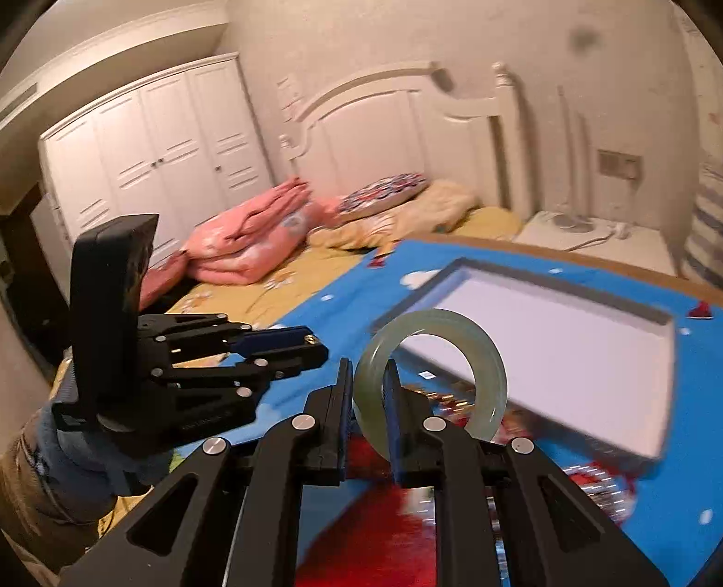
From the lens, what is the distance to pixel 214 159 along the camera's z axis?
182.2cm

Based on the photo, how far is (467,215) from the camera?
97.1 centimetres

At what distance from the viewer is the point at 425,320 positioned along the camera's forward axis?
0.425ft

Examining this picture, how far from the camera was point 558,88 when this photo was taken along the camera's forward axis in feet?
1.909

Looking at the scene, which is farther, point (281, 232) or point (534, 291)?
point (281, 232)

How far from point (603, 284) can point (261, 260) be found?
1029 mm

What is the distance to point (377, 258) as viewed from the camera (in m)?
0.489

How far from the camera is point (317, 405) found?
3.39 inches

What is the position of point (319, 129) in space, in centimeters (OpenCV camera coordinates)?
(-24.3, -94.7, 144.4)

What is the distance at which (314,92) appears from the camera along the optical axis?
1.359 metres

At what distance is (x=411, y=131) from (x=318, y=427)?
125.9 cm

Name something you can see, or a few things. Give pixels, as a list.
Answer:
- pale green bangle (490, 377)

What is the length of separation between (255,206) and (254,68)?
4.844 feet

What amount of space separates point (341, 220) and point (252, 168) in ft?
4.683

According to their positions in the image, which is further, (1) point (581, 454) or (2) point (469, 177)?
(2) point (469, 177)

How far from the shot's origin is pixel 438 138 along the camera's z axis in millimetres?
1003

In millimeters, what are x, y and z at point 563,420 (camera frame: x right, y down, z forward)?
(154, 96, 163)
